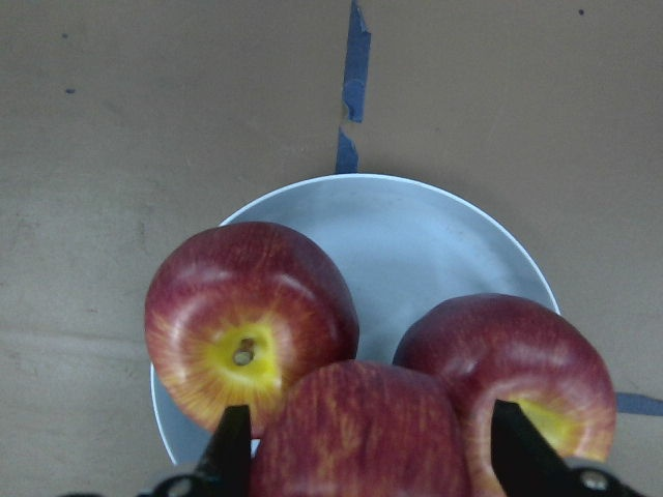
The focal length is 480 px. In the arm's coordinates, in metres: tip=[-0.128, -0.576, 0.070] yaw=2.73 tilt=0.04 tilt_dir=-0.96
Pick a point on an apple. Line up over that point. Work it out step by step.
Apple: at (356, 430)
Spot straight below the gripper: (364, 364)
Offset right in the picture ≈ -0.004 m
Offset up in the picture ≈ 0.018 m (measured in the arm's xy plane; from this camera angle, the point appears below the landing spot)
Picture right, in the arm's axes = (cos(yaw), sin(yaw)) = (cos(2.73), sin(2.73)) = (-0.916, 0.400)
Picture up, in the arm's axes = (-sin(yaw), cos(yaw)) = (-0.400, -0.916)
Move = offset right × picture right + offset up × picture up = -0.004 × (-0.916, 0.400) + 0.018 × (-0.400, -0.916) = (-0.004, -0.018) m
Goal = tip + move = (-0.128, -0.576) + (-0.004, -0.018) = (-0.132, -0.594) m
Distance to move = √((-0.004)² + (-0.018)²) = 0.018 m
Lined up to begin with (within 0.02 m)? 0.018 < 0.02, so yes
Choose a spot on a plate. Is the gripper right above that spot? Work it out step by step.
Plate: at (414, 233)
Spot straight below the gripper: (364, 364)
Offset right in the picture ≈ 0.022 m
Offset up in the picture ≈ 0.061 m
Picture right, in the arm's axes = (cos(yaw), sin(yaw)) = (cos(2.73), sin(2.73)) = (-0.916, 0.400)
Picture up, in the arm's axes = (-sin(yaw), cos(yaw)) = (-0.400, -0.916)
Move = offset right × picture right + offset up × picture up = 0.022 × (-0.916, 0.400) + 0.061 × (-0.400, -0.916) = (-0.045, -0.047) m
Goal = tip + move = (-0.128, -0.576) + (-0.045, -0.047) = (-0.173, -0.623) m
Distance to move = √((-0.045)² + (-0.047)²) = 0.065 m
Lined up (within 0.02 m)? 0.065 ≥ 0.02, so no
